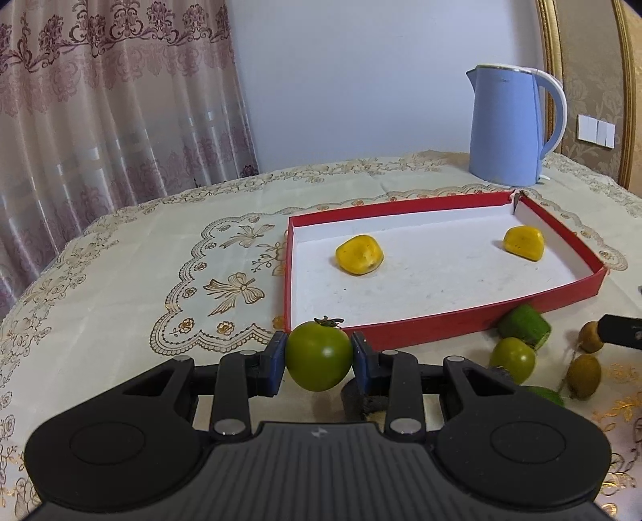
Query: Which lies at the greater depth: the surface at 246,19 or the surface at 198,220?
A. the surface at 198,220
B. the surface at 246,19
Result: B
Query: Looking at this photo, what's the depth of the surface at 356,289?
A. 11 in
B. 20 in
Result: A
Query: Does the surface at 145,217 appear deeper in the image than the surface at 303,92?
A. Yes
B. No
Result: B
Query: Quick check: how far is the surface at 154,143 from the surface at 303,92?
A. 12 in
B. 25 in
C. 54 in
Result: B
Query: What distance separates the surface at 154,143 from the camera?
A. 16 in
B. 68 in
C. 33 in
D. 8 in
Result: C
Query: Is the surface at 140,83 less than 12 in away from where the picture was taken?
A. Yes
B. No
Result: B
